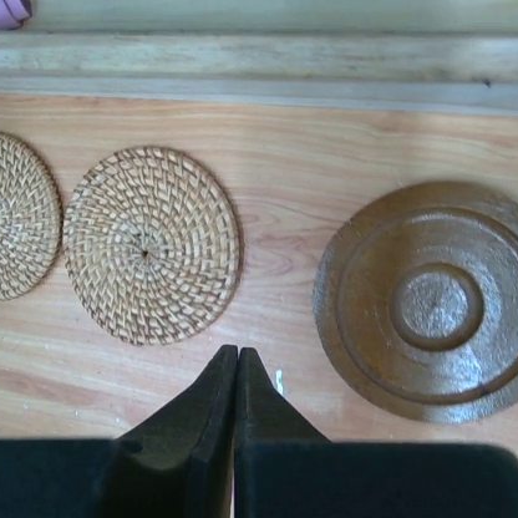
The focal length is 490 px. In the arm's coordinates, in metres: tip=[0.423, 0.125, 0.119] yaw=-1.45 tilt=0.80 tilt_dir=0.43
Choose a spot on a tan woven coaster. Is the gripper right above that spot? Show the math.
Tan woven coaster: pixel (151, 229)
Spot straight below the gripper: (306, 313)
Error right in the image: about -0.083 m
Error up in the image: about 0.042 m
Image right, in the arm's axes = (cos(yaw), sin(yaw)) = (cos(-1.45), sin(-1.45)) = (0.121, -0.993)
Image up, in the arm's axes = (-sin(yaw), cos(yaw)) = (0.993, 0.121)
Move = error right * image right + error up * image up = -0.083 * (0.121, -0.993) + 0.042 * (0.993, 0.121) = (0.032, 0.088) m
Target = tip + move = (0.423, 0.125) + (0.032, 0.088) = (0.455, 0.213) m
Length of the move = sqrt(0.032^2 + 0.088^2) = 0.094 m
Lined up (within 0.02 m)? 0.094 >= 0.02, so no
